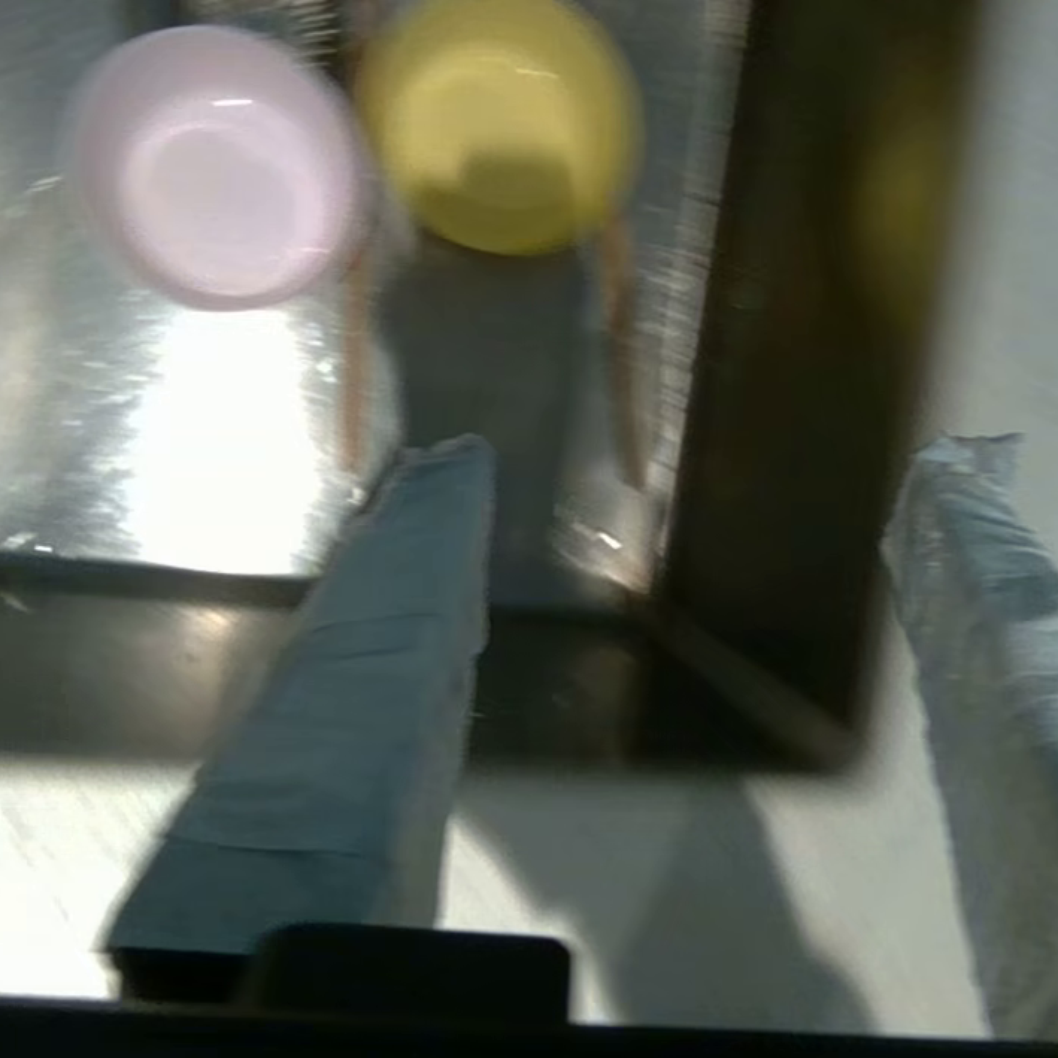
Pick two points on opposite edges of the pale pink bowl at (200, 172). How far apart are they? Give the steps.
Actual size ~ 13.1 cm
Endpoints: (82, 210), (351, 124)
Apparent size = sqrt((351 - 82)**2 + (210 - 124)**2) = 282 px
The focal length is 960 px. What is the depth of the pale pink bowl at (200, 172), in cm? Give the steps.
Distance = focal length * actual size / apparent size = 960 * 13.1 / 282 = 44.6 cm
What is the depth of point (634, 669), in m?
0.451
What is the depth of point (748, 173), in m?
0.480
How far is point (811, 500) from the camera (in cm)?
39.7
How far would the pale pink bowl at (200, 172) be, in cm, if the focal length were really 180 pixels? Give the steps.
Distance = focal length * actual size / apparent size = 180 * 13.1 / 282 = 8.4 cm
